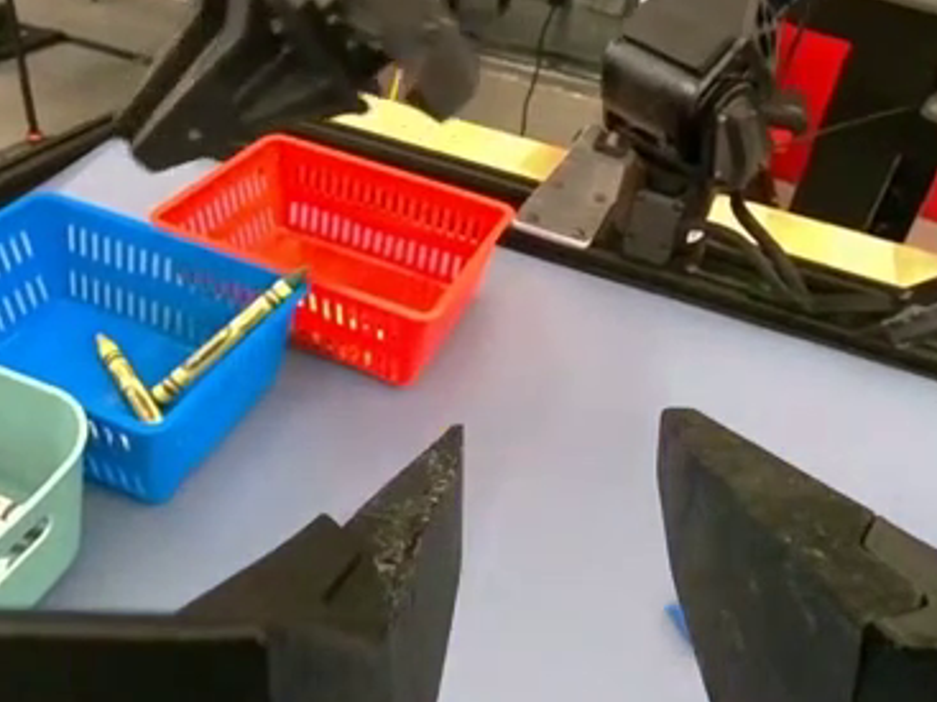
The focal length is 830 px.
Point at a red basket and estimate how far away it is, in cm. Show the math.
Pixel: (389, 233)
Endpoints: (200, 182), (465, 303)
Apparent span = √((465 − 200)² + (303 − 182)²) = 291 px
Real span ≈ 15.3 cm
Distance from the camera = focal length × real span ÷ apparent span = 830 × 15.3 ÷ 291 = 43.6 cm
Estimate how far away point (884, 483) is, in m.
0.386
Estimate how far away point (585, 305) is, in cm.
47.5
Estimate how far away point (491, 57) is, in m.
3.210
